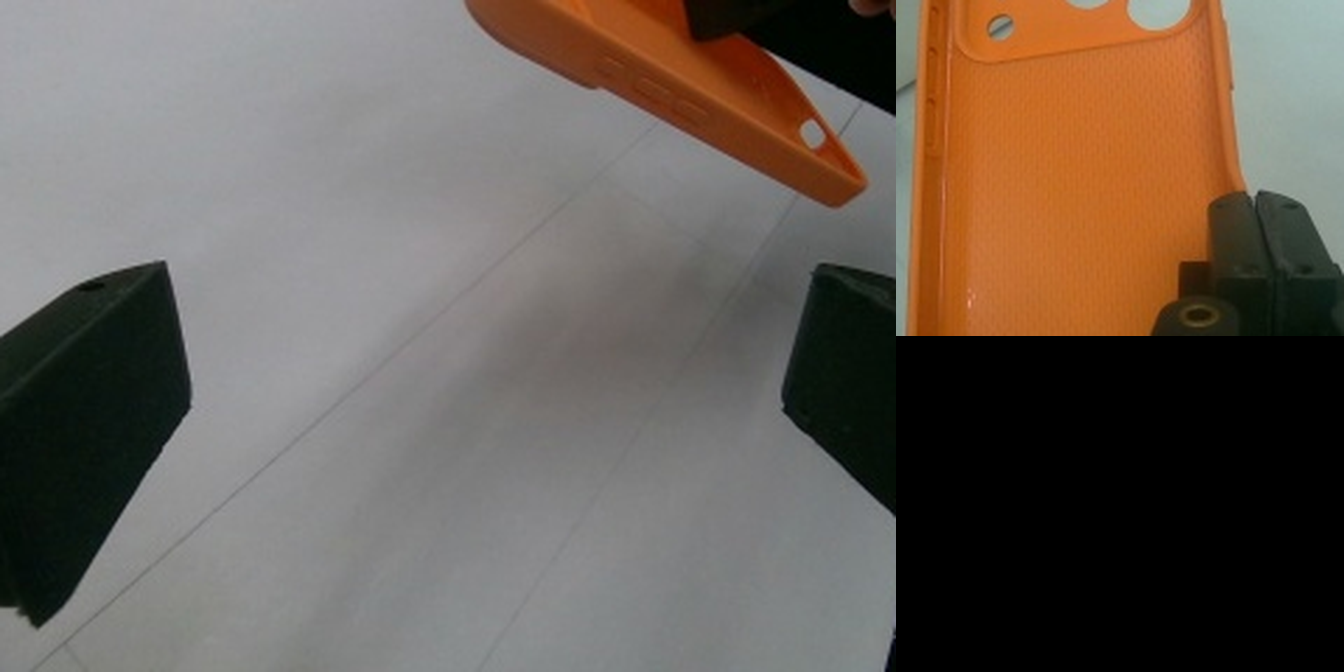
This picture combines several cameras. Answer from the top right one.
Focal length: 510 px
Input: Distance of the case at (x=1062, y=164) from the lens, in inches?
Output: The depth is 4.5 inches.
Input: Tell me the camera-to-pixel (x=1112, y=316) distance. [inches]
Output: Maybe 3.9 inches.
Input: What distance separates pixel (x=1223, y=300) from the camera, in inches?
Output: Somewhere near 2.8 inches.
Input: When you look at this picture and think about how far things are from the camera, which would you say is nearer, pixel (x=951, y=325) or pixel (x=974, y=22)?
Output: Pixel (x=951, y=325) is closer.
